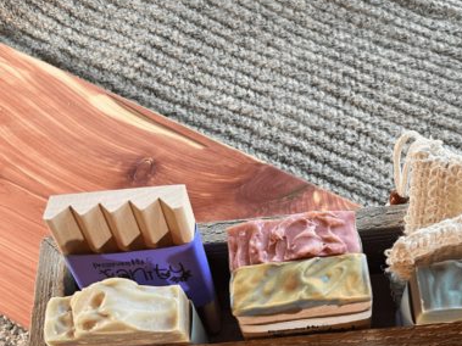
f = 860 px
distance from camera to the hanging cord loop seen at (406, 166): 54.0 cm.
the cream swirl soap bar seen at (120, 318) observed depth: 48.8 cm.
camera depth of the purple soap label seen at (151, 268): 52.9 cm.
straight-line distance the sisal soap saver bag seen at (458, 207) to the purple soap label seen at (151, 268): 19.2 cm.
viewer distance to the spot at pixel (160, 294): 50.2 cm.
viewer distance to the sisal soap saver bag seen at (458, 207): 52.3 cm.
